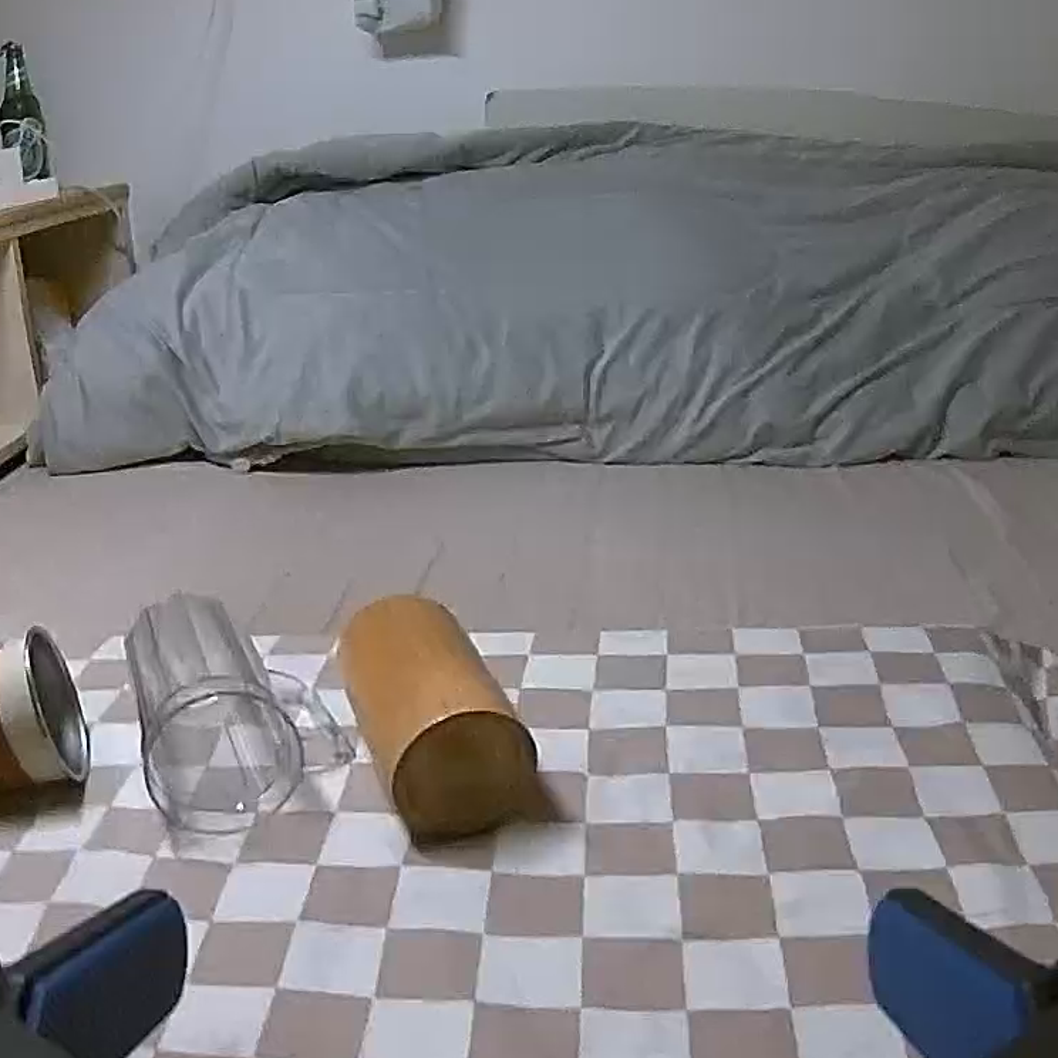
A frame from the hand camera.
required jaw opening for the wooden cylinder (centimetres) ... 6
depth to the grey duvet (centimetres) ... 116
